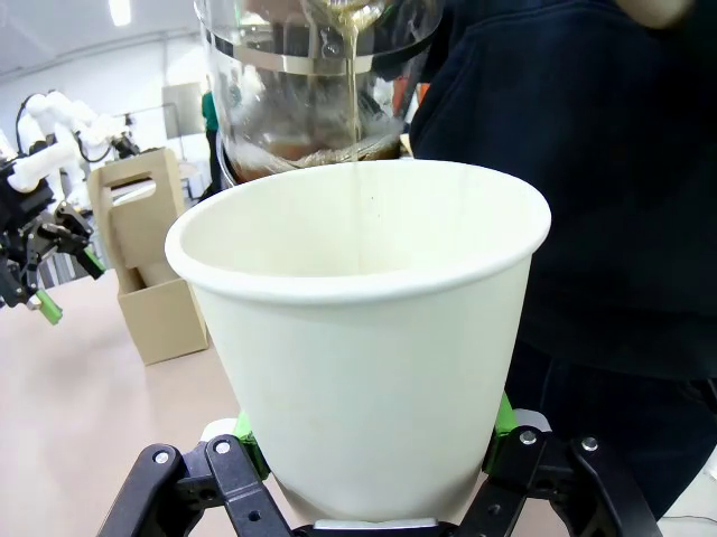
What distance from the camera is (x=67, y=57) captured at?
401.7 cm

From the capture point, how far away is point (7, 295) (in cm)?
29.4

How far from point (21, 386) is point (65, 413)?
0.122 meters

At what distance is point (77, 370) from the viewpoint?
1.363 ft

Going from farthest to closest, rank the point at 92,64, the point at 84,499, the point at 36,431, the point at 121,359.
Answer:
1. the point at 92,64
2. the point at 121,359
3. the point at 36,431
4. the point at 84,499

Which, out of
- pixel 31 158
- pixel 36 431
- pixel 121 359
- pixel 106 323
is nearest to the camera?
pixel 31 158

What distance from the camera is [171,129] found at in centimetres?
510.0

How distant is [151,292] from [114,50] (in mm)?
5992

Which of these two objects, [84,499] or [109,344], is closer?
[84,499]

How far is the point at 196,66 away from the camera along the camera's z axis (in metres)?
5.034

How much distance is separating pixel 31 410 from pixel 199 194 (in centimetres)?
489.1

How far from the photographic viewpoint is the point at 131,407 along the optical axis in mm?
354

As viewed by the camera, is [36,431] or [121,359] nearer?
[36,431]

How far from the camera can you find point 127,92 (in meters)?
4.659

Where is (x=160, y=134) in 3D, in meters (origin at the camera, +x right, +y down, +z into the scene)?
(-2.791, -2.018, 5.070)

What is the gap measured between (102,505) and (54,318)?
20.4cm

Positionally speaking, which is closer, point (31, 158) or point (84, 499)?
point (84, 499)

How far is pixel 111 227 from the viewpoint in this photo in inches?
16.58

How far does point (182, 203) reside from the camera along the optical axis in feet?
1.540

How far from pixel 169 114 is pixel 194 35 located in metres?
1.260

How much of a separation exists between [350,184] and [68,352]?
1.716ft

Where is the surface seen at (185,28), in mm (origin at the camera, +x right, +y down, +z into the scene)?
(-2417, -3485, 4601)

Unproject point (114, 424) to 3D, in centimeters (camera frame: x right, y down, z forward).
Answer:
(-23.8, 14.4, 33.2)
